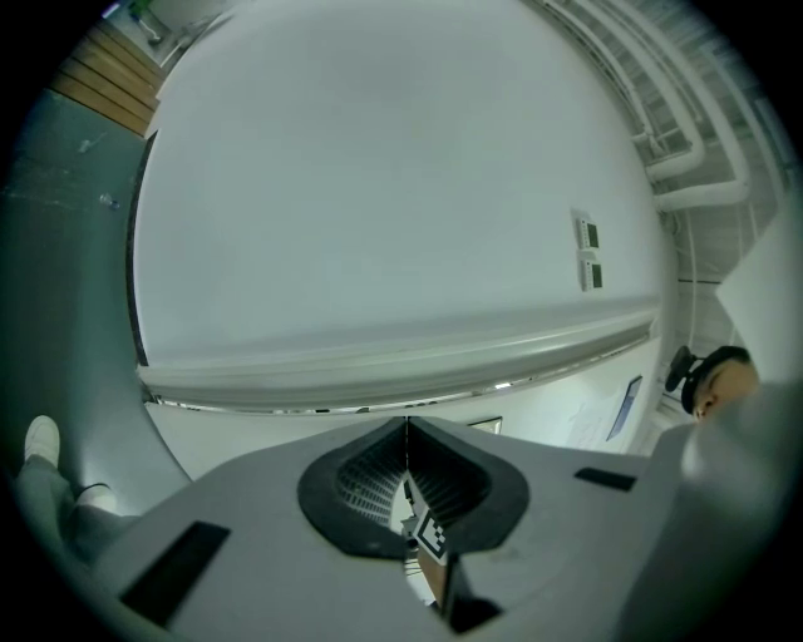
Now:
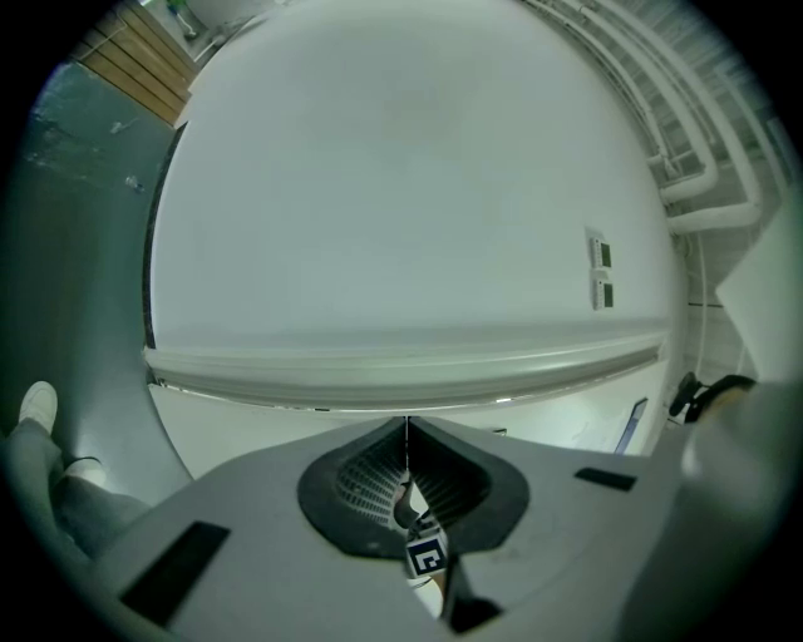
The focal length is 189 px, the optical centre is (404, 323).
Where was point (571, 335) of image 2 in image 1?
[562, 318]
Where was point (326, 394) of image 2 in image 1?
[324, 394]
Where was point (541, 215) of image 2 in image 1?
[526, 199]
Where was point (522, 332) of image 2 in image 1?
[513, 318]
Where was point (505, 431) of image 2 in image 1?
[500, 420]
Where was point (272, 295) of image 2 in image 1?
[259, 299]
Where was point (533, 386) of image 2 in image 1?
[528, 371]
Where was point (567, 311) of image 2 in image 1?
[557, 294]
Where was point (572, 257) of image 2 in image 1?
[560, 240]
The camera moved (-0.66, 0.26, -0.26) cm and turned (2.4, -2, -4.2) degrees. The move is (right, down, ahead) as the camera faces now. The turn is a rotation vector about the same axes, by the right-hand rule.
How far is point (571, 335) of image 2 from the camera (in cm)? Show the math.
In image 1: (562, 318)
Lens distortion: too large to triangulate
Depth ≈ 39.4 cm
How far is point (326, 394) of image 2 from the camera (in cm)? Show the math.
In image 1: (324, 394)
Lens distortion: small
Corrected for the turn = (324, 394) rotated by (-2.4, 2, 4.2) degrees = (325, 396)
Disparity in y = 396 - 394 = 2 px, too small to triangulate
Depth ≈ 34.9 cm
